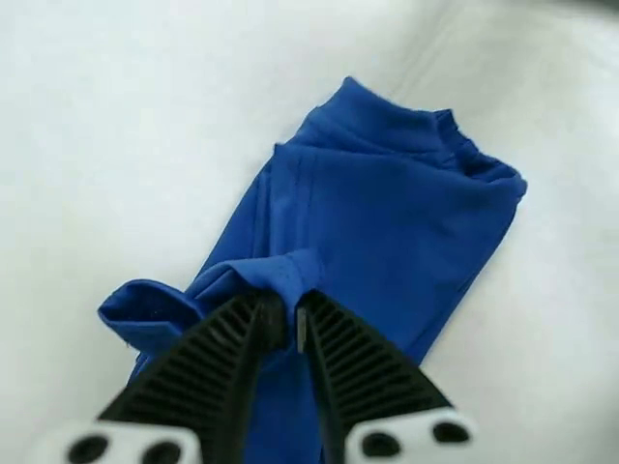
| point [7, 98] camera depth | 9.0 in. |
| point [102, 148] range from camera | 8.8 in. |
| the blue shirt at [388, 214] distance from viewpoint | 7.7 in. |
